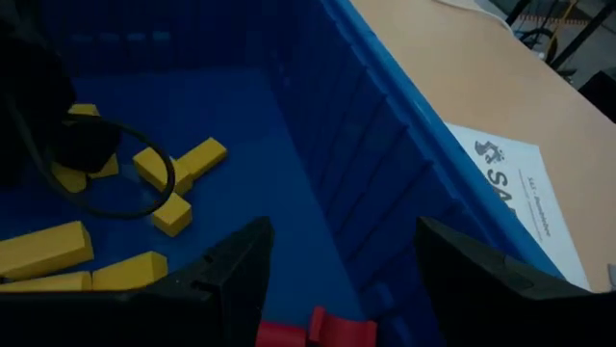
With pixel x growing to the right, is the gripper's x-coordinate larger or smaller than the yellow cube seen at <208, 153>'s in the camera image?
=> Larger.
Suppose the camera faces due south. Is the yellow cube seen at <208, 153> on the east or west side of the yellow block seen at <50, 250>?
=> West.
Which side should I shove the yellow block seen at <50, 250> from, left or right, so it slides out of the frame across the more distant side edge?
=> Left.
